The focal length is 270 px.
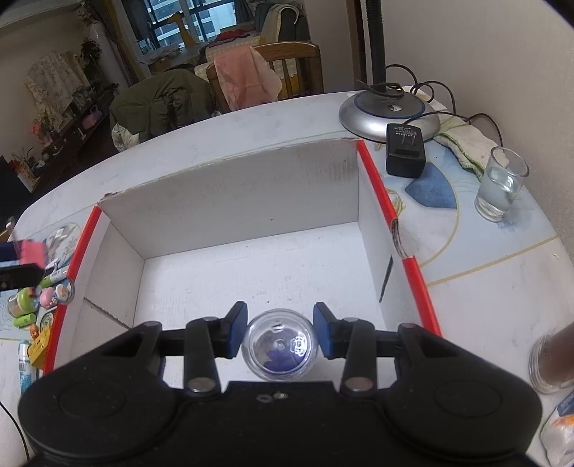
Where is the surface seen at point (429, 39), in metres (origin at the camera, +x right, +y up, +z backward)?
(0.355, 0.495, -0.423)

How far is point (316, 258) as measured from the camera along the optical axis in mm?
273

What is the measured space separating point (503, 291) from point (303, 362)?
0.235 m

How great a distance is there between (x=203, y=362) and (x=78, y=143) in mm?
3853

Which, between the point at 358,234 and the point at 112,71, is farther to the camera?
the point at 112,71

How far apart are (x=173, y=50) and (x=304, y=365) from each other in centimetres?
361.3

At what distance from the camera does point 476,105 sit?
0.379m

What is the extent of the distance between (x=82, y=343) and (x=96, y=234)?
0.367 ft

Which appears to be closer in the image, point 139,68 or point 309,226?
point 309,226

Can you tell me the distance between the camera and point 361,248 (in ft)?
0.884

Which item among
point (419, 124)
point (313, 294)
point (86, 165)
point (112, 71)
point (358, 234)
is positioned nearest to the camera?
point (313, 294)

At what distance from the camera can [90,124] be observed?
9.097ft

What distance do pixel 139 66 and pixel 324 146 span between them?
511.9 centimetres

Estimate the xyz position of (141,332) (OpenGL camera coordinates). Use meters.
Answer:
(-0.049, -0.030, -0.081)

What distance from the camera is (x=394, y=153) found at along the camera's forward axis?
0.296 meters

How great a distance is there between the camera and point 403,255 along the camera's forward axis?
0.488ft

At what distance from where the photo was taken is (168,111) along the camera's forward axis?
1070mm

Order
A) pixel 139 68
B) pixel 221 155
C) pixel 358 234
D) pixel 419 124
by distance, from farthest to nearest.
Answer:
pixel 139 68 > pixel 221 155 > pixel 419 124 > pixel 358 234

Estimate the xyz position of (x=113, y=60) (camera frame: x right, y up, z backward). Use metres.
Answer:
(-2.861, 3.139, -3.005)

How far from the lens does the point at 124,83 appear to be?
3.437 metres

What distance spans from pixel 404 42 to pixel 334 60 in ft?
4.531

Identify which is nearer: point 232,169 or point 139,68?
point 232,169

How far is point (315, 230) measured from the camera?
0.962ft
